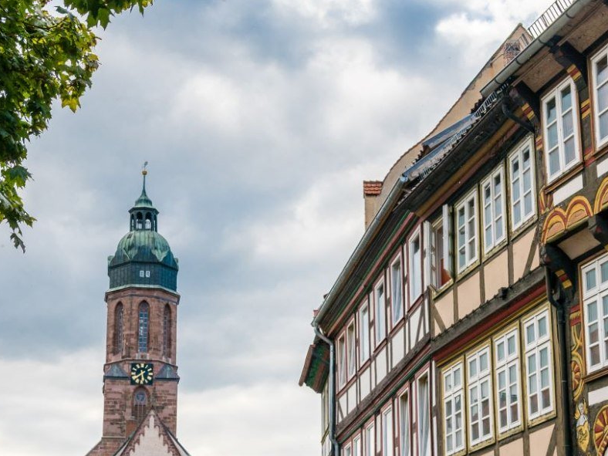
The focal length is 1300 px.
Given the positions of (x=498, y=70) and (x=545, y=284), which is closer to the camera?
(x=545, y=284)

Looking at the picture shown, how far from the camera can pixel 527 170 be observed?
1872cm

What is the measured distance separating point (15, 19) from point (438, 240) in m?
14.4

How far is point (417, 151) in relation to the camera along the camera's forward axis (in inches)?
1227

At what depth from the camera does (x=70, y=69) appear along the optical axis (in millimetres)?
10665

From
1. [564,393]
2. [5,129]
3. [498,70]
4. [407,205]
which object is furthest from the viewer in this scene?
[498,70]

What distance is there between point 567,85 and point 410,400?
30.1 feet

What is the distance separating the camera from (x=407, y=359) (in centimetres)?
2476

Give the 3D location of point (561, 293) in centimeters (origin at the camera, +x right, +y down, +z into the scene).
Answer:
(341, 87, 1721)

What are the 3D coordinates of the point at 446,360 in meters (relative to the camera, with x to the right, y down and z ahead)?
(2.43, 2.27, 22.19)

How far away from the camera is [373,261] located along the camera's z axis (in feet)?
94.4

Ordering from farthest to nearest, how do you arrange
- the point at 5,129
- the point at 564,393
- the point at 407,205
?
the point at 407,205 → the point at 564,393 → the point at 5,129

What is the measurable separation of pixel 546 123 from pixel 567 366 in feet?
11.0

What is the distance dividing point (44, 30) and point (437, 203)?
529 inches

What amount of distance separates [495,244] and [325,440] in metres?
20.2

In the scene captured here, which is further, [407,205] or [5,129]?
[407,205]

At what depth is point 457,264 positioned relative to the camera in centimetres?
2175

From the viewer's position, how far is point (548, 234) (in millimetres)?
17054

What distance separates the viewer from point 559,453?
1694cm

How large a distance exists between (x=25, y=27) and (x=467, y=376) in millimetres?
12624

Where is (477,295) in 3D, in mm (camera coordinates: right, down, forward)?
(2754, 1075, 20570)

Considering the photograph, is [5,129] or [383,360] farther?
[383,360]

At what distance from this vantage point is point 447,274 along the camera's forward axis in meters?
22.3
